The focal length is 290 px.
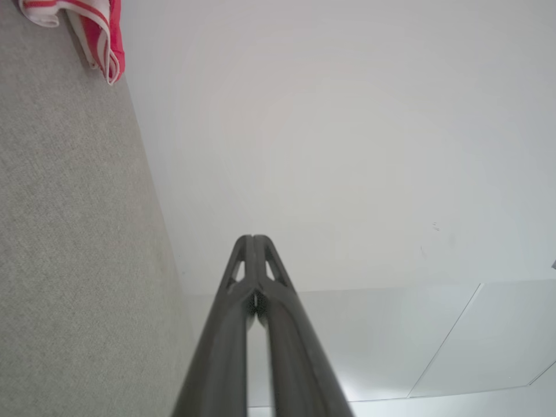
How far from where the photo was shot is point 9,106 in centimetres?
15.7

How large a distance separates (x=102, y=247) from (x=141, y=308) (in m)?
0.121

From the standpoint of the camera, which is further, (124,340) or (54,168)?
(124,340)

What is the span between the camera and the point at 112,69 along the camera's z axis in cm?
24.2

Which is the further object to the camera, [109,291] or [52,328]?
[109,291]

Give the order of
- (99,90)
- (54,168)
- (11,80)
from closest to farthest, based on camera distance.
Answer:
(11,80), (54,168), (99,90)

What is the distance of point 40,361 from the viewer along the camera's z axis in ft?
0.589

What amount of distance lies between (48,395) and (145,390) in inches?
7.34

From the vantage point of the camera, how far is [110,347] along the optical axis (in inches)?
10.55

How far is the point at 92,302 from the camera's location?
0.783ft

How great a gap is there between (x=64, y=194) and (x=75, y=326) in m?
0.105

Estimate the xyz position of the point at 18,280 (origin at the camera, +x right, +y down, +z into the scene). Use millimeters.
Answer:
(-161, 45, 163)

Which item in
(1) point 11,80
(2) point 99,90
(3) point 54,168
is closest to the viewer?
(1) point 11,80

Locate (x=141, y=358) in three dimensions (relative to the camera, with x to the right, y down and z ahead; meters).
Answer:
(-0.167, 0.185, 0.340)

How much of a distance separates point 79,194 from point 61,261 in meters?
0.057

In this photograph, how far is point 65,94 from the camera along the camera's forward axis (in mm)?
210

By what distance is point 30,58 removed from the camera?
0.175 meters

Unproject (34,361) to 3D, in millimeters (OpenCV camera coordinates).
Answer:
(-161, 102, 174)

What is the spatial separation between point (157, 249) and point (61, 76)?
26.2 centimetres

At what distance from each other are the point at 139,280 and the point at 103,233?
0.336 feet

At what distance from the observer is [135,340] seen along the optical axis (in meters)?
0.320

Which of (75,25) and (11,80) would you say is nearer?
(11,80)

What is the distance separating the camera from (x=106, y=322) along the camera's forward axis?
0.259m
